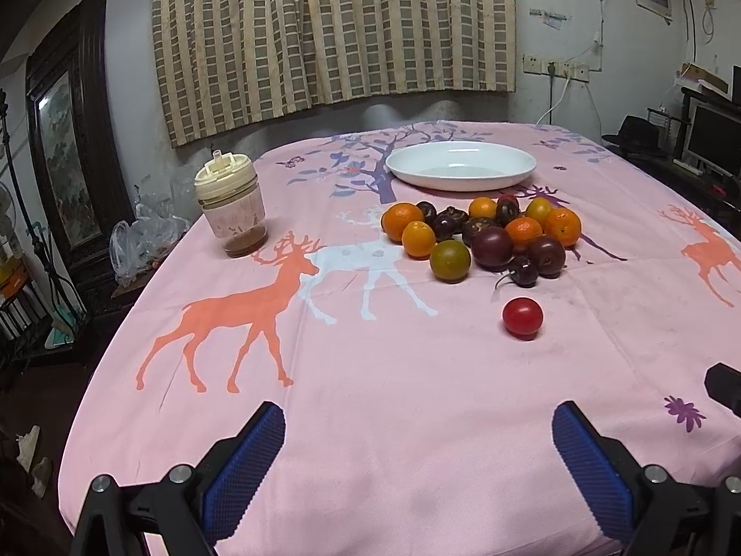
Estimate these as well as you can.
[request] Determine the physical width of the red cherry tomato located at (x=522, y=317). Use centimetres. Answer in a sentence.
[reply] The red cherry tomato located at (x=522, y=317) measures 3.3 cm across.
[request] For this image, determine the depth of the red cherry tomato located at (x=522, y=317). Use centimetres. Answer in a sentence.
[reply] The estimated depth of the red cherry tomato located at (x=522, y=317) from the camera is 23.7 cm.
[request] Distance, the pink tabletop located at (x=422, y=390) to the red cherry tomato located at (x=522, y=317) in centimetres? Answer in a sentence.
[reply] Taking depth into account, the pink tabletop located at (x=422, y=390) and the red cherry tomato located at (x=522, y=317) are 9.2 cm apart.
